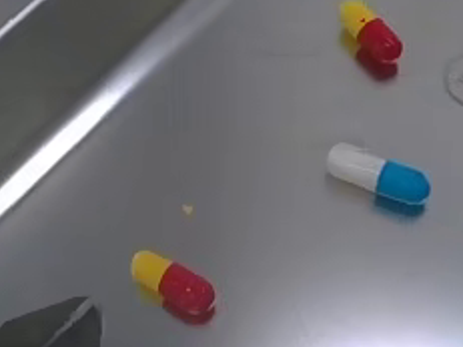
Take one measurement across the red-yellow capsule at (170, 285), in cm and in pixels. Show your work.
Real span ~ 2.0 cm
Endpoints: (131, 262), (214, 311)
Span in the image = sqrt((214 - 131)**2 + (311 - 262)**2) = 96 px
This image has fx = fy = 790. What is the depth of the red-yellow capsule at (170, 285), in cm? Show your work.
Depth = focal length * real span / span in the image = 790 * 2.0 / 96 = 16.5 cm
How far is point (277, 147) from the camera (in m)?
0.183
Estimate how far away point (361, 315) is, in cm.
15.9
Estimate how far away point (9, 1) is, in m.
0.178
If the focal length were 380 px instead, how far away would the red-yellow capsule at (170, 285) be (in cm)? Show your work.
Depth = focal length * real span / span in the image = 380 * 2.0 / 96 = 7.9 cm
